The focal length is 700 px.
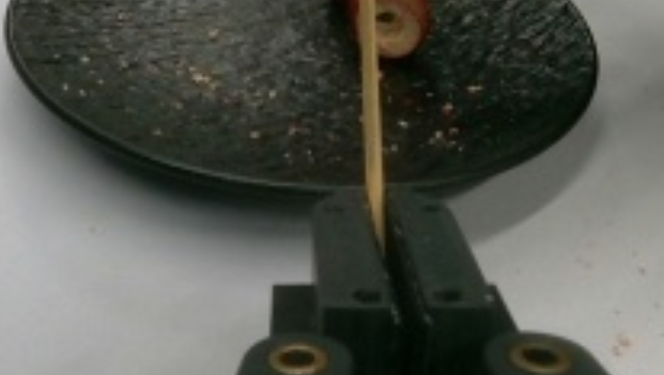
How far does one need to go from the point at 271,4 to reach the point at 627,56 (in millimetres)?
151

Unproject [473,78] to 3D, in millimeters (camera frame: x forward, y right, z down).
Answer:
(253, 50, -39)

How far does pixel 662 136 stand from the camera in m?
0.259

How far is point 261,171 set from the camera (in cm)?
18.9

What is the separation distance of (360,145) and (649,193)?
99mm

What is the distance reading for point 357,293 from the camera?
8.1 centimetres

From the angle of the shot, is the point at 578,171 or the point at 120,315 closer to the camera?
the point at 120,315

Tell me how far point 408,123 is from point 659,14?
6.97 inches

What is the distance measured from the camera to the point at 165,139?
0.196 metres

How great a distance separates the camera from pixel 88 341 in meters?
0.166

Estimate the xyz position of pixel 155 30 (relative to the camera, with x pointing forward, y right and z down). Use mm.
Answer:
(257, -66, -58)

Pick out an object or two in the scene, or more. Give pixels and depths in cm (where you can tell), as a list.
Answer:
- thin wooden skewer (370, 97)
- black round plate (152, 30): 25.7 cm

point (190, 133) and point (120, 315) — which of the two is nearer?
point (120, 315)

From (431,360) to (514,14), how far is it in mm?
230

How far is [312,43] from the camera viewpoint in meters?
0.263

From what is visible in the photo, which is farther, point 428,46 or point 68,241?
point 428,46

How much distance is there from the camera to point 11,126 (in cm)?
22.4

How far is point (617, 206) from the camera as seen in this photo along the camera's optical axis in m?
0.226
